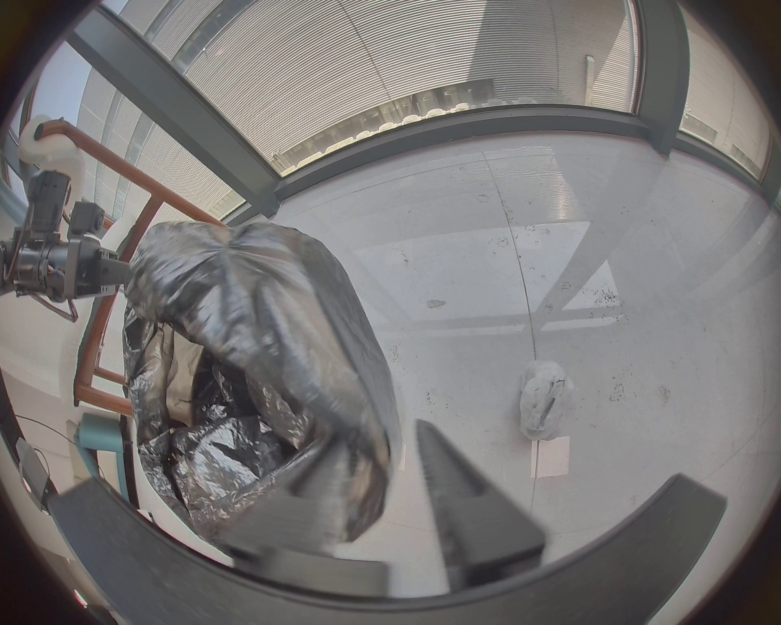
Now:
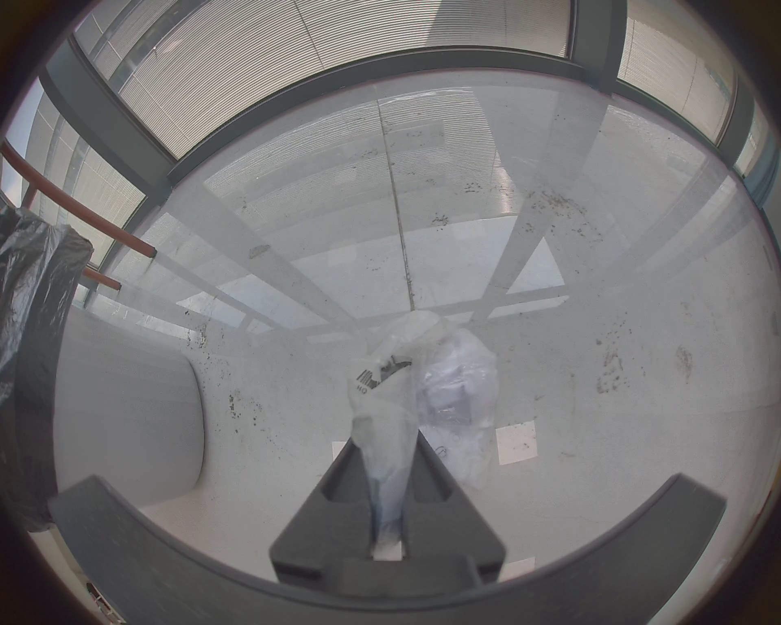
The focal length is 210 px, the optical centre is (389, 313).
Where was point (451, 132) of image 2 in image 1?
[549, 221]
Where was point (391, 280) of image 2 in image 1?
[522, 326]
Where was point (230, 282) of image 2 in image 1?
[409, 312]
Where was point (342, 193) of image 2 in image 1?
[486, 264]
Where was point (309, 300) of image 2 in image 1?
[477, 332]
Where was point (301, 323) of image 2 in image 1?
[473, 344]
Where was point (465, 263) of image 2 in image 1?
[557, 321]
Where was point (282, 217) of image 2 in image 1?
[444, 272]
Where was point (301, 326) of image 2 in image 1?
[473, 346]
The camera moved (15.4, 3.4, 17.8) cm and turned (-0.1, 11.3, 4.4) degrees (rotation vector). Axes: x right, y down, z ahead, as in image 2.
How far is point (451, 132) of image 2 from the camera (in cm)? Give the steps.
In image 1: (549, 221)
Lens distortion: too large to triangulate
Depth ≈ 22.3 cm
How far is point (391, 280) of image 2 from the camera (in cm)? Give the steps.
In image 1: (522, 326)
Lens distortion: too large to triangulate
Depth ≈ 17.3 cm
